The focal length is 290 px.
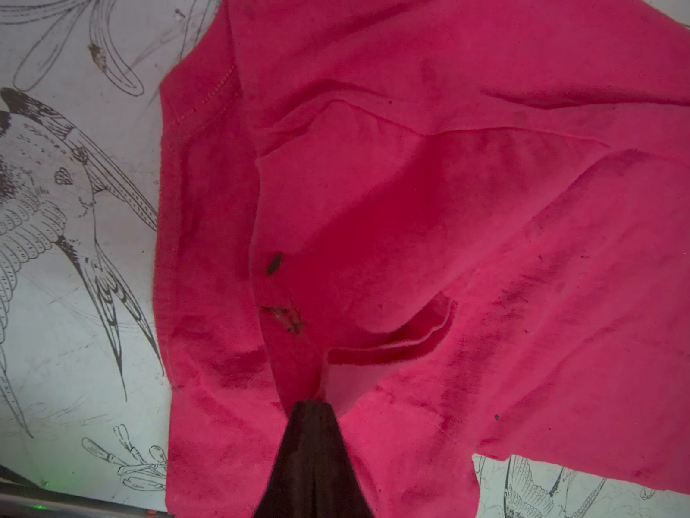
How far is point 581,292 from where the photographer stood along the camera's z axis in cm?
21.2

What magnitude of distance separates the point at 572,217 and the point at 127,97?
25.7 centimetres

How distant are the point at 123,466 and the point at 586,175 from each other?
0.319m

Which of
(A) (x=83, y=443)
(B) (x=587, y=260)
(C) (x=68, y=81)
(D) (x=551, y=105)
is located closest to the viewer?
(C) (x=68, y=81)

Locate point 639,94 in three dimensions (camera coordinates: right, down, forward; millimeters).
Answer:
(181, -96, 199)

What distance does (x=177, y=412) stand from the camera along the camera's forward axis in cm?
14.8

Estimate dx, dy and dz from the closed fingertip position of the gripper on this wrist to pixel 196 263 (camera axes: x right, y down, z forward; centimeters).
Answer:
(-6.7, -4.7, 4.6)

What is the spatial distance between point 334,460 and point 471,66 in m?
0.182

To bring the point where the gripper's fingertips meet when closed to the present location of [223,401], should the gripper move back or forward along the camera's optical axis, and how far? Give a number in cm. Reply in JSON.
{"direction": "forward", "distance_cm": 5.6}

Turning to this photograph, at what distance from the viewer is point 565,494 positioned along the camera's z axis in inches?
10.32

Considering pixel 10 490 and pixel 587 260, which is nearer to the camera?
pixel 10 490

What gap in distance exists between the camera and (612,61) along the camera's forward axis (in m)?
0.189

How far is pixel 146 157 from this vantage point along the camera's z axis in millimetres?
133

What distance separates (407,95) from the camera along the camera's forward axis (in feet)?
0.500

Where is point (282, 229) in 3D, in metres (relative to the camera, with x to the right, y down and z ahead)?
(-0.033, -0.014, 0.146)

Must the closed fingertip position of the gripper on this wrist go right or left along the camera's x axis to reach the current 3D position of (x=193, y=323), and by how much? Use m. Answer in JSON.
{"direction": "left", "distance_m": 0.070}

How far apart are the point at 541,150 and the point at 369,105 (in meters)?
0.101

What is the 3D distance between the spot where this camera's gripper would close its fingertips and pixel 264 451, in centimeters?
9.5

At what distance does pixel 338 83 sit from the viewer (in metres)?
0.143

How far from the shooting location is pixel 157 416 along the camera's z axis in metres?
0.153

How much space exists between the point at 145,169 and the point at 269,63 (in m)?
0.078

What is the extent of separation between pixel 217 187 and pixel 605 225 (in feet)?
0.792

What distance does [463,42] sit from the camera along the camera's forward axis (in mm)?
158

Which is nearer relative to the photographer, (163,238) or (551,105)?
(163,238)

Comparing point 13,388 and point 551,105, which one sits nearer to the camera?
point 13,388

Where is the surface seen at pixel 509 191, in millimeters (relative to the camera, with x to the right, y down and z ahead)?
(87, -34, 165)

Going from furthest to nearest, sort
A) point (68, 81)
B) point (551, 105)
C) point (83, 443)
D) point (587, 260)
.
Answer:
point (587, 260)
point (551, 105)
point (83, 443)
point (68, 81)
